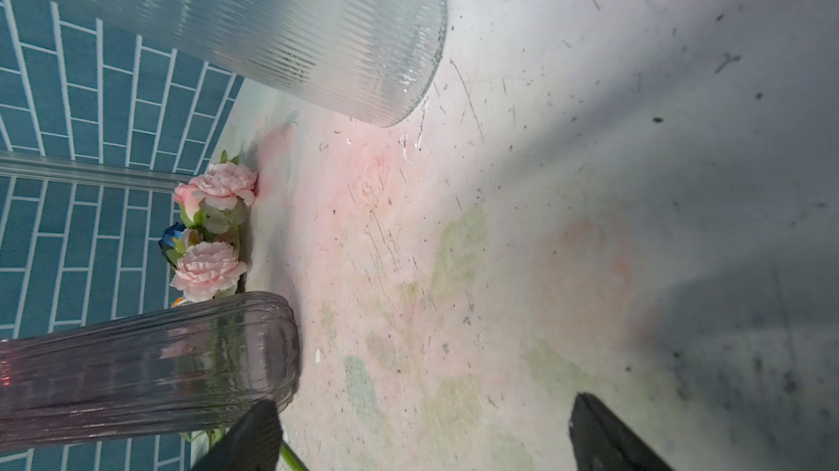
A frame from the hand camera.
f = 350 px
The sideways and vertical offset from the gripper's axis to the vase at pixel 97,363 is 22.4 cm to the left and 11.3 cm down.
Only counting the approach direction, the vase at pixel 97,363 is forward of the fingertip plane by 11.2 cm.
